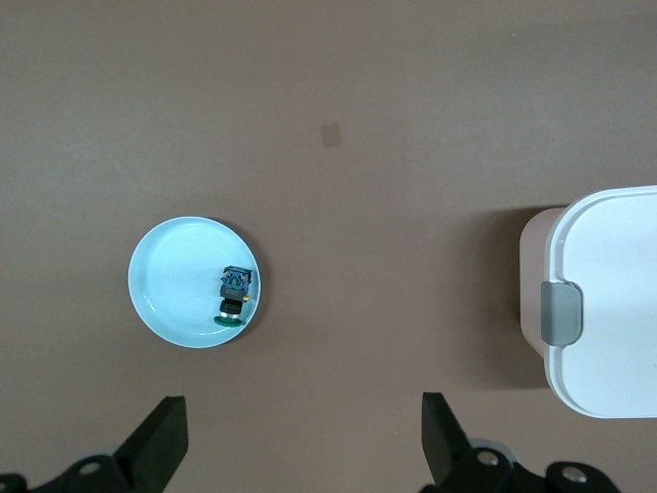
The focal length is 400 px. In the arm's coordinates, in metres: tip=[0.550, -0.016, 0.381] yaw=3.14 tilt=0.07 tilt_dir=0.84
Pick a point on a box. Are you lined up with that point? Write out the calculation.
Box: at (606, 297)
Where the gripper would land: (338, 255)
Offset right in the picture ≈ 0.266 m
Offset up in the picture ≈ -0.022 m
Picture right, in the arm's axes = (cos(yaw), sin(yaw)) = (cos(3.14), sin(3.14)) = (-1.000, 0.002)
Picture up, in the arm's axes = (-sin(yaw), cos(yaw)) = (-0.002, -1.000)
Move = offset right × picture right + offset up × picture up = 0.266 × (-1.000, 0.002) + (-0.022) × (-0.002, -1.000) = (-0.266, 0.023) m
New position = tip + move = (0.550, -0.016) + (-0.266, 0.023) = (0.284, 0.007) m
Length of the move = √((-0.266)² + 0.023²) = 0.267 m
Lined up (within 0.02 m)? 0.267 ≥ 0.02, so no
